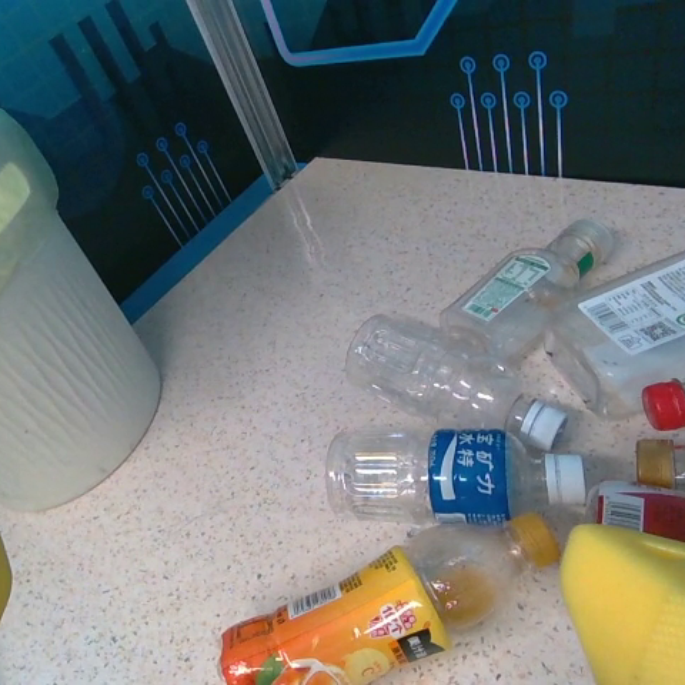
**Question:** To centre the blue-labelled bottle at column 458, row 474, which direction would be counterproductive to pan, left or right?
**Answer:** Left.

**Question:** If the photo were mistakenly rotated 180 degrees and then flipped top-to-bottom, which side of centre would the blue-labelled bottle at column 458, row 474 be on, right or left?
**Answer:** Left.

**Question:** If I crop the image to keep only what lies right of the gripper, will the orange-labelled bottle at column 366, row 625 still be in the crop?
**Answer:** Yes.

